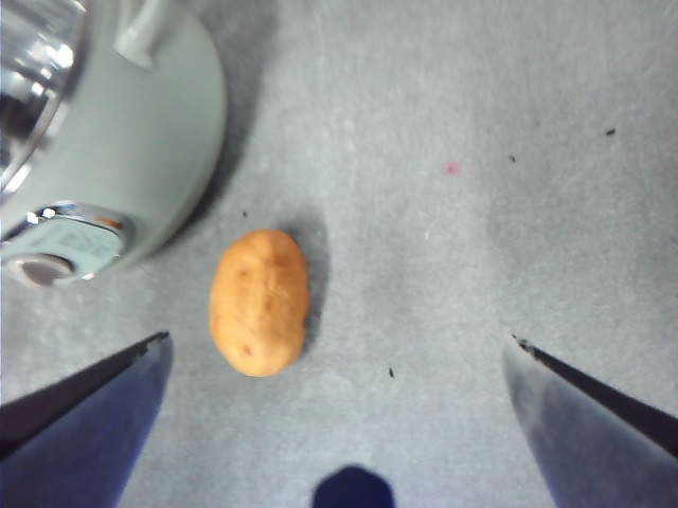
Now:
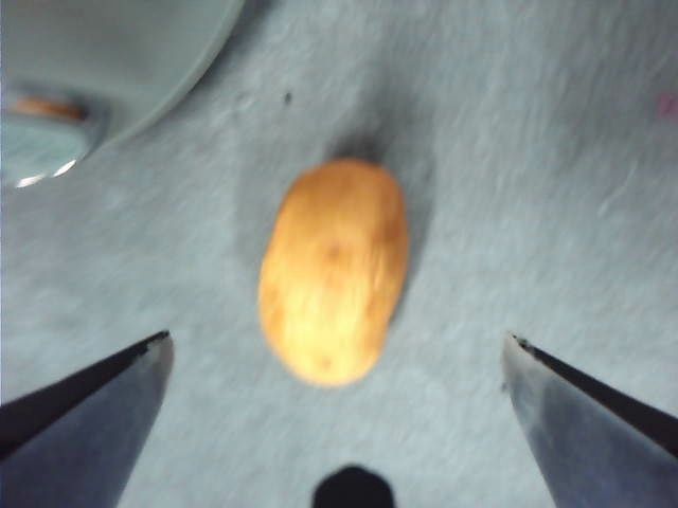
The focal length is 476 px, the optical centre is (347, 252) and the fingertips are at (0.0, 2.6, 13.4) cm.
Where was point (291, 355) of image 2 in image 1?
[226, 348]
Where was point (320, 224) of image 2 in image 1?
[236, 260]
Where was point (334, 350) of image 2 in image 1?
[249, 339]
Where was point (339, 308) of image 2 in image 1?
[248, 307]
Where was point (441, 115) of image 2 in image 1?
[327, 204]
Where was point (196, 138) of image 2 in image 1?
[196, 248]
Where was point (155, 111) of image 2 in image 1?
[163, 227]
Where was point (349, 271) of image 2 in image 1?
[251, 283]
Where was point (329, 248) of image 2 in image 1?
[240, 271]
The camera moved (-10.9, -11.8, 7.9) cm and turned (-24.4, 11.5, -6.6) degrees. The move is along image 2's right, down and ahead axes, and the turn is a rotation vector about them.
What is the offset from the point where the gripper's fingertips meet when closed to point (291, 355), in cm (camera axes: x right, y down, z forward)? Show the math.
Same point in image 1: (226, 348)
Lens distortion: small
With the camera's turn undone = (226, 348) rotated by (24.4, -11.5, 6.6) degrees = (115, 119)
Parallax in y = 119 - 355 = -236 px
Pixels from centre = 119 - 252 = -133 px
Depth = (focal length × move down - pixels from centre × move ahead) / parallax = (476 × (-11.8) - (-133) × 7.9) / (-236) = (-5616.8 - (-1050.7)) / (-236) = -4566.1 / (-236) = 19.3 cm
Right of the camera = (x - centre x) × depth / focal length = (291 - 347) × 19.3 / 476 = -2.3 cm
Down from the camera = (y - centre y) × depth / focal length = (355 - 252) × 19.3 / 476 = 4.2 cm
Offset = (right, down, depth) - fingertips = (-2.3, 4.2, 19.3) - (0.0, 2.6, 13.4) = (-2.3, 1.6, 5.9) cm
Between the fingers? no
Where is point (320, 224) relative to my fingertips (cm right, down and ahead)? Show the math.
Same point in image 1: (236, 260)
Lens distortion: small
With the camera's turn undone = (236, 260) rotated by (24.4, -11.5, 6.6) degrees = (123, 15)
Parallax in y = 15 - 224 = -209 px
Pixels from centre = 15 - 252 = -237 px
Depth = (focal length × move down - pixels from centre × move ahead) / parallax = (476 × (-11.8) - (-237) × 7.9) / (-209) = (-5616.8 - (-1872.3)) / (-209) = -3744.5 / (-209) = 17.9 cm
Right of the camera = (x - centre x) × depth / focal length = (320 - 347) × 17.9 / 476 = -1.0 cm
Down from the camera = (y - centre y) × depth / focal length = (224 - 252) × 17.9 / 476 = -1.1 cm
Offset = (right, down, depth) - fingertips = (-1.0, -1.1, 17.9) - (0.0, 2.6, 13.4) = (-1.0, -3.7, 4.5) cm
Between the fingers? no
